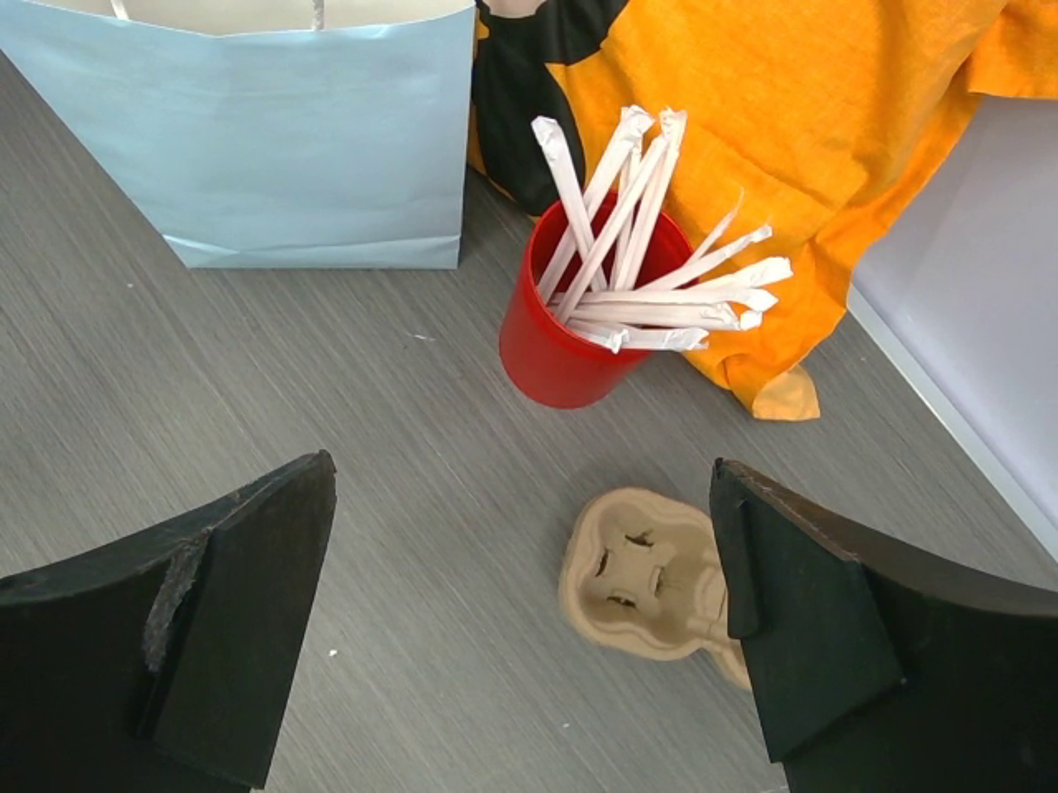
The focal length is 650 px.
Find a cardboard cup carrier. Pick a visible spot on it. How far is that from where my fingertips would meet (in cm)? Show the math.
Where the fingertips would meet: pixel (519, 474), depth ~ 14.9 cm
Cardboard cup carrier: pixel (637, 579), depth ~ 47.0 cm
Ahead = object depth - fingertip depth = 47.0 - 14.9 = 32.1 cm
Right of the fingertips ~ 8.0 cm
Down from the fingertips ~ 11.5 cm
Distance = sqrt(ahead**2 + right**2 + down**2) = sqrt(32.1**2 + 8.0**2 + 11.5**2) = 35.0 cm
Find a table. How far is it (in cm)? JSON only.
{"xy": [521, 468], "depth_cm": 50.1}
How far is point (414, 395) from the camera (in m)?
0.502
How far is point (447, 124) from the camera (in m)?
0.344
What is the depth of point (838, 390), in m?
0.559
